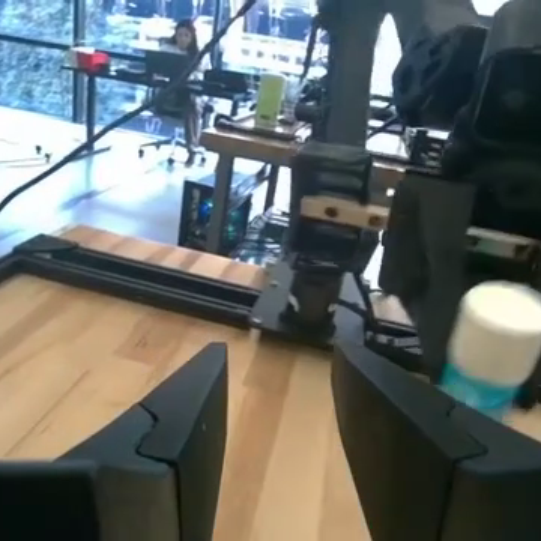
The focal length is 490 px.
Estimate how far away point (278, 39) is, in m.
3.717
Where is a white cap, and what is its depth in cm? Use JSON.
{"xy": [505, 313], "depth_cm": 13.4}
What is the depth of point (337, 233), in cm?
24.0
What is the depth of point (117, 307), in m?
0.570
